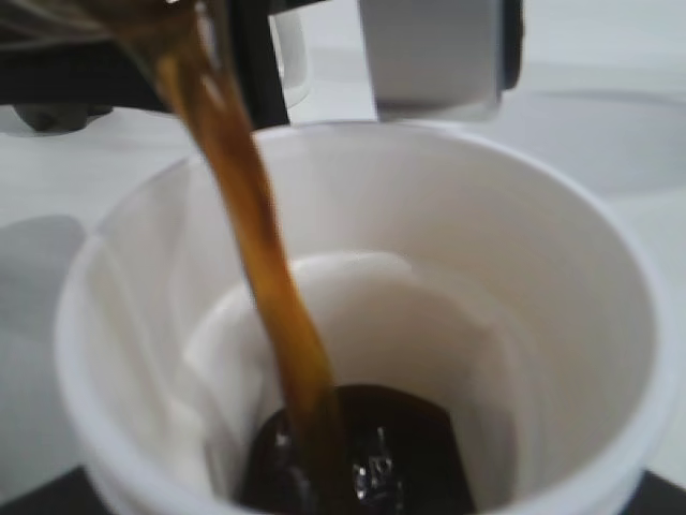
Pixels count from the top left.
In this image, which is closer: pixel <660, 107> or pixel <358, 83>? Answer in a sentence.
Answer: Between pixel <660, 107> and pixel <358, 83>, the lens is nearest to pixel <660, 107>.
Which has the lower depth value, pixel <538, 43> or pixel <31, 212>? Answer in a sentence.
Answer: Of pixel <538, 43> and pixel <31, 212>, nearest the camera position is pixel <31, 212>.
I need the actual distance from pixel <36, 451> to pixel <358, 83>, not the on-screen one. No need to be exact. Answer in a sentence.
Answer: Pixel <358, 83> lies at a distance from pixel <36, 451> of about 275 millimeters.
Checking: how far is pixel <31, 229> from my camera right now? No need to be exact. Answer in a sentence.
Answer: The distance between the lens and pixel <31, 229> is 253 millimeters.
Pixel <626, 44> or pixel <36, 451>: which one is farther away from the camera? Answer in a sentence.
Answer: As for pixel <626, 44> and pixel <36, 451>, the farther away is pixel <626, 44>.
